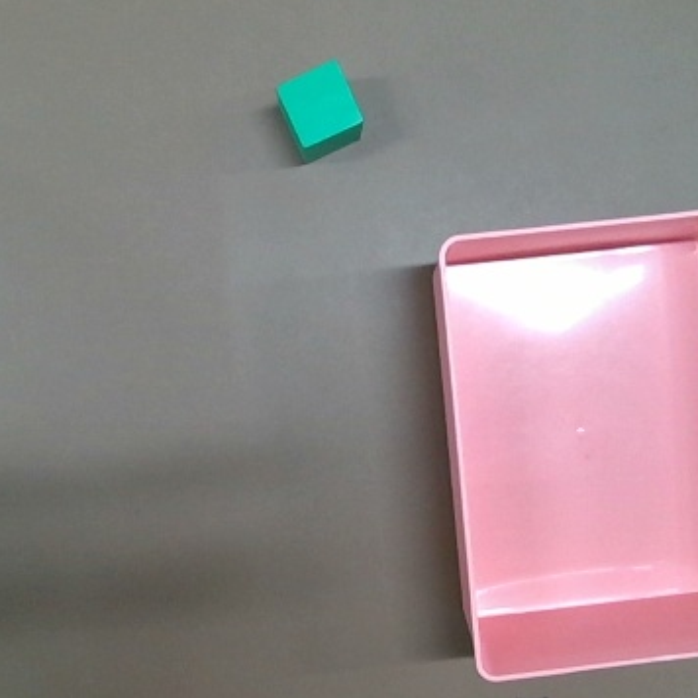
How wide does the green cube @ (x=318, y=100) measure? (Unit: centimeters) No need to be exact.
Around 5 centimeters
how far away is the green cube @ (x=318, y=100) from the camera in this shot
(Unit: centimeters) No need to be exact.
Around 54 centimeters
